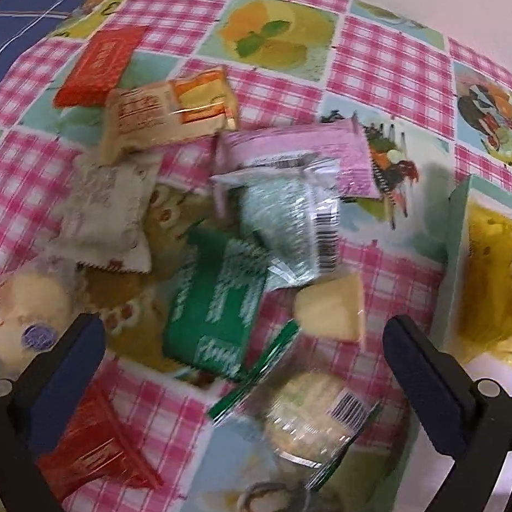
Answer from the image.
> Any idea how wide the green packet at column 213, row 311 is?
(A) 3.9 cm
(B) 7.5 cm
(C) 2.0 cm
A
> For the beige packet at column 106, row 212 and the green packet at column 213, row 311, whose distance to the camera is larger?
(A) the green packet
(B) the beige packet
B
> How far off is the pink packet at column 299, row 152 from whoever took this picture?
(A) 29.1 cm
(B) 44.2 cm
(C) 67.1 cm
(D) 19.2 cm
D
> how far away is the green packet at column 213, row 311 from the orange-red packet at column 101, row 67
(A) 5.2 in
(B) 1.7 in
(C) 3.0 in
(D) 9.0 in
D
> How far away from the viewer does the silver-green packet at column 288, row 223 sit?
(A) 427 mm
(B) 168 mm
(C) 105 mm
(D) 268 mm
B
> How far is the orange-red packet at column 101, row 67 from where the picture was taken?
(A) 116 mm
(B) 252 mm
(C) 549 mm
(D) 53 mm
B
